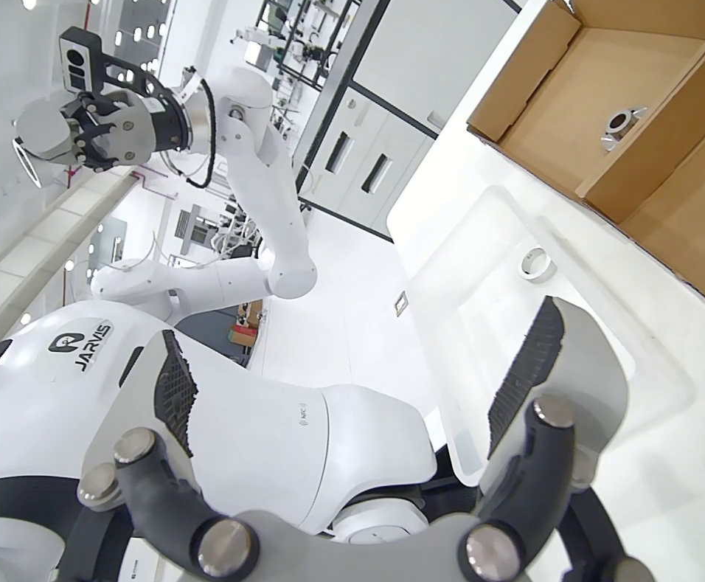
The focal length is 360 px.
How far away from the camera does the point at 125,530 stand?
6.9 centimetres

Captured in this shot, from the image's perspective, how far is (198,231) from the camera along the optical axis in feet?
18.975

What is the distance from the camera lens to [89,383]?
1.197 ft

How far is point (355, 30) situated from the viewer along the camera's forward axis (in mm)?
984

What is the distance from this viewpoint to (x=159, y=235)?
5768mm

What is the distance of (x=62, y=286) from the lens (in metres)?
5.441

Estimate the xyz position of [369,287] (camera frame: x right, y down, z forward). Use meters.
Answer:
(0.089, -0.020, 2.809)

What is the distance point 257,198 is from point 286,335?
3.877m

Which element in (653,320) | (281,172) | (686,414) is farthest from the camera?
(281,172)

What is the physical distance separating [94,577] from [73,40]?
0.508 metres

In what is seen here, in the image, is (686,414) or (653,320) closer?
(686,414)

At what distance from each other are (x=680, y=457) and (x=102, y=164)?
61.5 cm

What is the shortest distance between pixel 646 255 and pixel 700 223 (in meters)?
0.052

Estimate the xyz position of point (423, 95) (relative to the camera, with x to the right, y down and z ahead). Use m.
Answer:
(0.189, -0.546, 1.001)

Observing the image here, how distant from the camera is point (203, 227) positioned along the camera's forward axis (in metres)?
5.778

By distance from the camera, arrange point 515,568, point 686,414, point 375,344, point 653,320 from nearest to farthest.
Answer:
point 515,568 → point 686,414 → point 653,320 → point 375,344

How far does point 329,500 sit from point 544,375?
1.580 ft

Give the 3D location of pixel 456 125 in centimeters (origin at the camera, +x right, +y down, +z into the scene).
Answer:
(22.2, -36.7, 79.1)

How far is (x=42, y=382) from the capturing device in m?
0.355

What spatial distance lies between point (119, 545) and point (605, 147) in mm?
540

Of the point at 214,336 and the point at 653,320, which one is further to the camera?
the point at 214,336

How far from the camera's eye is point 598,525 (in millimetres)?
66

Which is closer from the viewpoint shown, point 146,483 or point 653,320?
point 146,483
